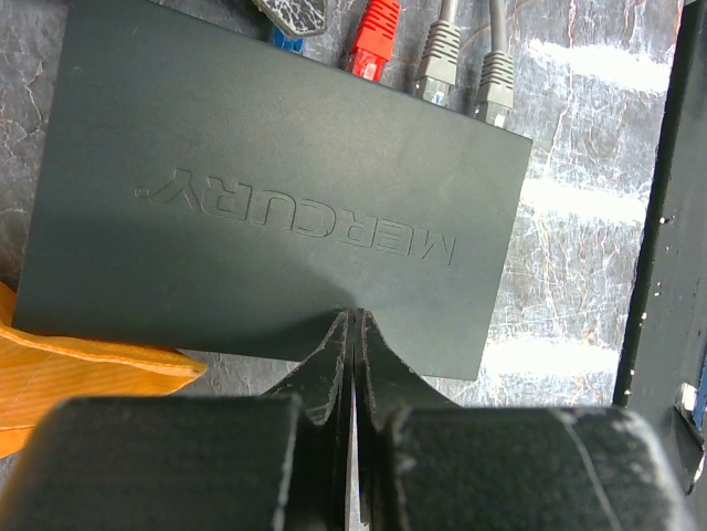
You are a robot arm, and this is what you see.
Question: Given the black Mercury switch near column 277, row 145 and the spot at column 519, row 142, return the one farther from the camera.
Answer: It's the spot at column 519, row 142.

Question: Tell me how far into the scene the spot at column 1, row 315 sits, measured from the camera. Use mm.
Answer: I'd say 123mm.

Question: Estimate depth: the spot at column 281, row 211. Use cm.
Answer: I'd estimate 14.1cm.

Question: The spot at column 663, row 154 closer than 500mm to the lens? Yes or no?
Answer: Yes.

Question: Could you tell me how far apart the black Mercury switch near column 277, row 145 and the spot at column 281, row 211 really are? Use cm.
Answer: About 2.1cm.

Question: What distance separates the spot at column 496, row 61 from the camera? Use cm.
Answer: That's 17.3cm.

